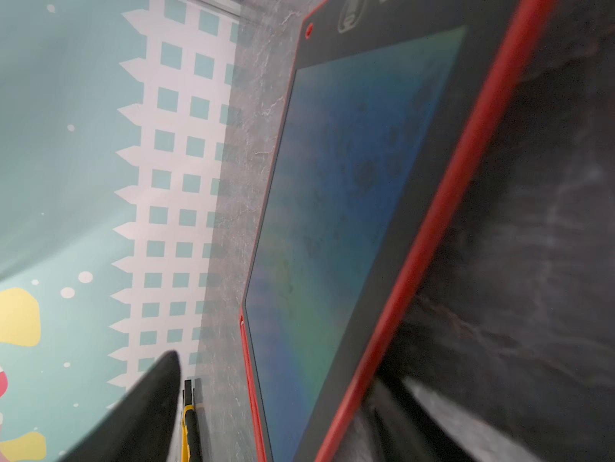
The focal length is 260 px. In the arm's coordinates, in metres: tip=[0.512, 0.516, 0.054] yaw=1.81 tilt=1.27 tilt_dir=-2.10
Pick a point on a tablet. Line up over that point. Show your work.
Tablet: pixel (405, 72)
Where the gripper would land: (313, 368)
Error right in the picture ≈ 0.057 m
Error up in the picture ≈ 0.081 m
Picture right, in the arm's axes = (cos(yaw), sin(yaw)) = (cos(1.81), sin(1.81)) = (-0.237, 0.972)
Picture up, in the arm's axes = (-sin(yaw), cos(yaw)) = (-0.972, -0.237)
Move = error right · picture right + error up · picture up = 0.057 · (-0.237, 0.972) + 0.081 · (-0.972, -0.237) = (-0.092, 0.036) m
Target = tip + move = (0.512, 0.516) + (-0.092, 0.036) = (0.420, 0.552) m
Length of the move = √((-0.092)² + 0.036²) = 0.099 m
Lined up already (within 0.02 m)? 0.099 ≥ 0.02, so no
